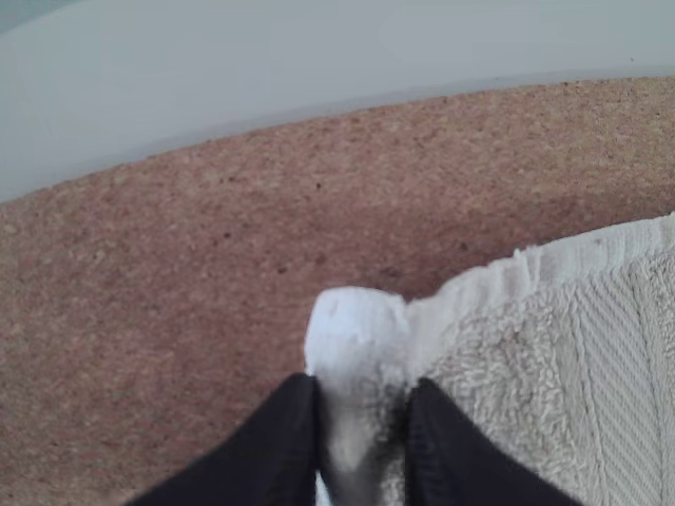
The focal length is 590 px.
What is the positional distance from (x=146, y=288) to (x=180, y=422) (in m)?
0.026

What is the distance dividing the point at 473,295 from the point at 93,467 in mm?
85

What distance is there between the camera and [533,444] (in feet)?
0.379

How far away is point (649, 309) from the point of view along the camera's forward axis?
120mm

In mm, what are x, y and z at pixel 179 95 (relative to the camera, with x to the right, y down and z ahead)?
(-38, -34, 110)

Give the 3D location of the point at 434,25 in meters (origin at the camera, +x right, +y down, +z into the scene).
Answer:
(0.015, -0.052, 0.118)

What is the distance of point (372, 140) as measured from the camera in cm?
11.2

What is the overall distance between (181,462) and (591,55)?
128 millimetres

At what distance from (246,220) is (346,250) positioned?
20 millimetres

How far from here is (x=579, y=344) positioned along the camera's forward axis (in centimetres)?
11.9

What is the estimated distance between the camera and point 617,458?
11.5 cm

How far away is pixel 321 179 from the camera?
110 mm

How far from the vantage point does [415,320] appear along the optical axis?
0.113 metres

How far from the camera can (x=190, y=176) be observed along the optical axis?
0.351 ft

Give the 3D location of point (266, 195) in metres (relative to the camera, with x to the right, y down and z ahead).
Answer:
(-0.018, -0.013, 0.108)

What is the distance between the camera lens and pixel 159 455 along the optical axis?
10.0 cm

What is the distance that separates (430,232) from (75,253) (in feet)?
0.231

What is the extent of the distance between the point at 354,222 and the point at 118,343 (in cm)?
5.1
